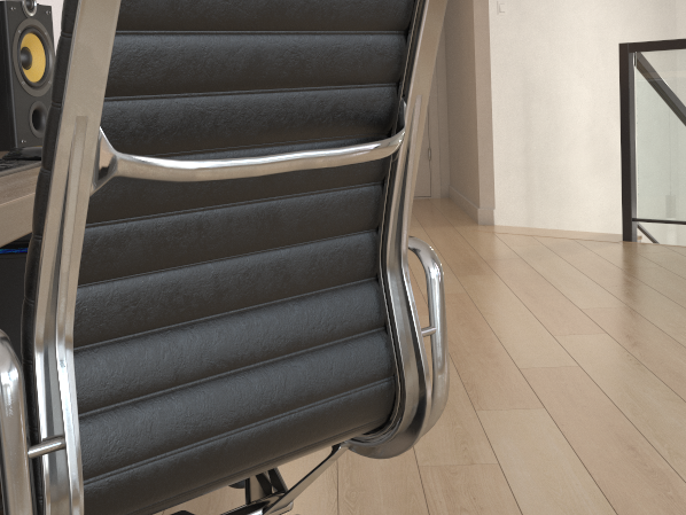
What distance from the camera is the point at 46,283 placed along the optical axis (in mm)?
857

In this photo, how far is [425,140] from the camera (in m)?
7.57

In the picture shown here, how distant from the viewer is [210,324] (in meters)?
1.02

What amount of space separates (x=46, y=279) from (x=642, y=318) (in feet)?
10.0

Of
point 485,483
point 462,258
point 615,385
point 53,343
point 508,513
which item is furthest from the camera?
point 462,258

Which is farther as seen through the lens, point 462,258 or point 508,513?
point 462,258

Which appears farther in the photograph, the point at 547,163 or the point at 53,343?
the point at 547,163

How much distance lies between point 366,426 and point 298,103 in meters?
0.41

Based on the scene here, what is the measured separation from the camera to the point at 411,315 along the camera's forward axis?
3.91ft

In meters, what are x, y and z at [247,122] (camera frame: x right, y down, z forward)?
(-0.09, -0.13, 0.97)

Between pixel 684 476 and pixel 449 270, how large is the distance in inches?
99.2

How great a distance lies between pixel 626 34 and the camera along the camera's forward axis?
6.97 metres

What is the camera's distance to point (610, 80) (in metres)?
6.87

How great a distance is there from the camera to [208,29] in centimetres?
90

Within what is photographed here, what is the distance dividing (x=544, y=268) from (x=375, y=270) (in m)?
3.54

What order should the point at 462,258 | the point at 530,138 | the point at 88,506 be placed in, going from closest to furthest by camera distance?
the point at 88,506 < the point at 462,258 < the point at 530,138

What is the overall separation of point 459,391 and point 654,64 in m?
2.82

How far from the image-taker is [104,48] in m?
0.81

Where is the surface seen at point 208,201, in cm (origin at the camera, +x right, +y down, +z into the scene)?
(-13, -5, 98)

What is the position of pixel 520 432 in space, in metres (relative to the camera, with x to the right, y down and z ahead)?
(0.43, 0.42, 2.51)

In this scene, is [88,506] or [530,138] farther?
[530,138]

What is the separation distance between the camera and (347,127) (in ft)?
3.54

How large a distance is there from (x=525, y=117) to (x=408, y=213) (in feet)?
17.0
